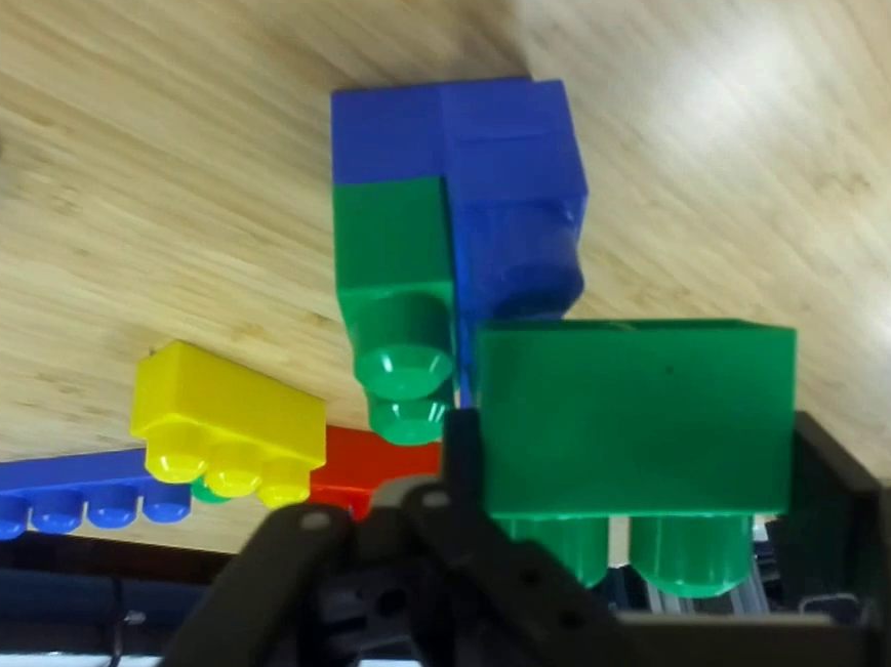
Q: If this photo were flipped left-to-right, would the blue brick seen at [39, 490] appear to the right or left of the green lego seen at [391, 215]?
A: right
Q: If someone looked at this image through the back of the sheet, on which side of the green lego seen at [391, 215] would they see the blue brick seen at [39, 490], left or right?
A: right
